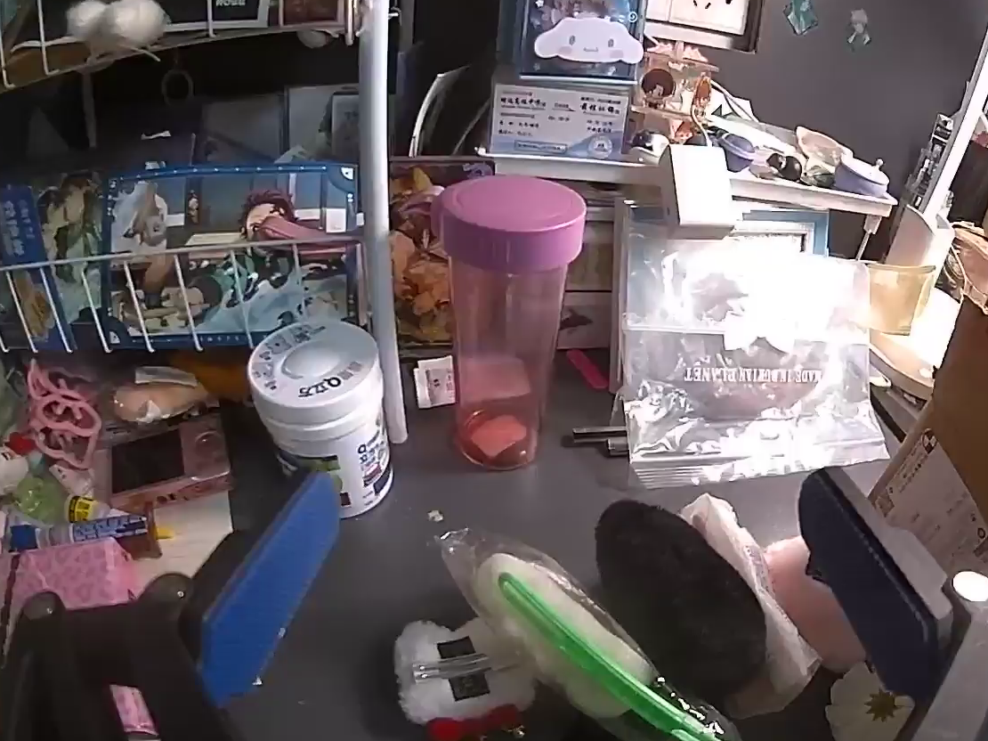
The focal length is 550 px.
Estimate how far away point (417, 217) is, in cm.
35.7
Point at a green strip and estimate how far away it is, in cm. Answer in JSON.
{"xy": [595, 660], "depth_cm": 17.5}
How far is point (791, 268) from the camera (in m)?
0.394
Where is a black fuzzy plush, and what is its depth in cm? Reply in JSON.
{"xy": [680, 590], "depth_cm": 20.0}
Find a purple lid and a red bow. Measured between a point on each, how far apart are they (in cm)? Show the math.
Purple lid: at (514, 229), depth: about 23.6 cm
Red bow: at (457, 679), depth: about 19.2 cm
Difference in the image plane: about 19.5 cm
Depth difference = 23.6 - 19.2 = 4.4 cm
Straight-line distance = sqrt(difference in the image plane^2 + depth difference^2) = sqrt(19.5^2 + 4.4^2) = 20.0 cm
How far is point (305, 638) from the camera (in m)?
0.214
